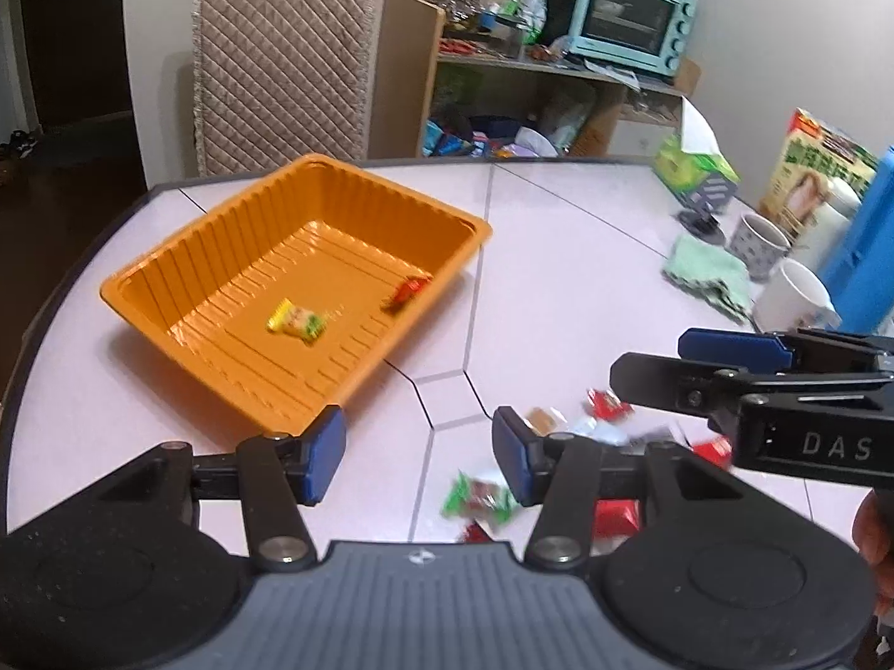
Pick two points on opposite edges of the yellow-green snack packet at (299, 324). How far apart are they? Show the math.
Actual size: about 4.6 cm
Edges: (272, 313), (322, 334)
Size in pixels = sqrt((322 - 272)^2 + (334 - 313)^2) = 54 px
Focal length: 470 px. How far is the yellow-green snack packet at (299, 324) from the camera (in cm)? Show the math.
Depth = focal length * actual size / size in pixels = 470 * 4.6 / 54 = 40.0 cm
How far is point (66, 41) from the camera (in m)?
1.803
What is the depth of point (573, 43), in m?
1.082
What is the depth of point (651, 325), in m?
0.459
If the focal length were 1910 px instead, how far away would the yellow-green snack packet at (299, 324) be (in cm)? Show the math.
Depth = focal length * actual size / size in pixels = 1910 * 4.6 / 54 = 162.7 cm
